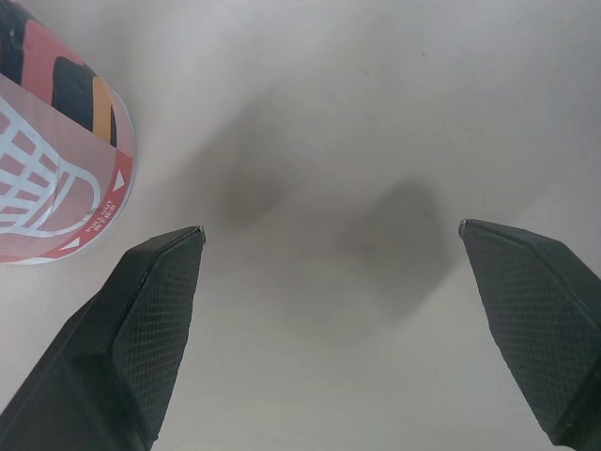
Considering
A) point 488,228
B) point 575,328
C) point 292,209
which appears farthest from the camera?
point 292,209

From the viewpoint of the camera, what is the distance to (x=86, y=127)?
98 mm

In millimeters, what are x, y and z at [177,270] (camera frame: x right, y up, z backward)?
(-27, -10, -79)

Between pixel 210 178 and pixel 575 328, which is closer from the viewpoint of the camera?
pixel 575 328

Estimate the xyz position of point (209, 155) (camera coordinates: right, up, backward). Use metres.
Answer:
(-0.031, 0.023, -0.125)

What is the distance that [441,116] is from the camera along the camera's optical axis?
0.12 metres

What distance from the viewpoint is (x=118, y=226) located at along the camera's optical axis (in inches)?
4.79

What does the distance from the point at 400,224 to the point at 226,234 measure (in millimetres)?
56

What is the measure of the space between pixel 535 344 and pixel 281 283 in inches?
2.67

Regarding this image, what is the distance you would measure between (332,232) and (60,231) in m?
0.08

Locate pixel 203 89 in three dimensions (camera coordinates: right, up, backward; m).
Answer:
(-0.034, 0.047, -0.129)

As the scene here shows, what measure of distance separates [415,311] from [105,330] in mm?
86

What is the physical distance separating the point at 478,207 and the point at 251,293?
7.7 cm

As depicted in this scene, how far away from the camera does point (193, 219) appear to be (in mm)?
121

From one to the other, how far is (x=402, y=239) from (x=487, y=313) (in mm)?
36

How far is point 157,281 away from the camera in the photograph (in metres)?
0.07

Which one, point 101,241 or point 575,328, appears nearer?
point 575,328

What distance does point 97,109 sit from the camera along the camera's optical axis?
0.343 feet

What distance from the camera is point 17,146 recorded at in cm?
7.7

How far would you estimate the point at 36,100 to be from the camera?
80 mm

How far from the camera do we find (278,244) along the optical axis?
0.385 feet

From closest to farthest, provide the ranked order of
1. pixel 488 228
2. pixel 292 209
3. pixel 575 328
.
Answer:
pixel 575 328, pixel 488 228, pixel 292 209

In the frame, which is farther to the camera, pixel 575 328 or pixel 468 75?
pixel 468 75
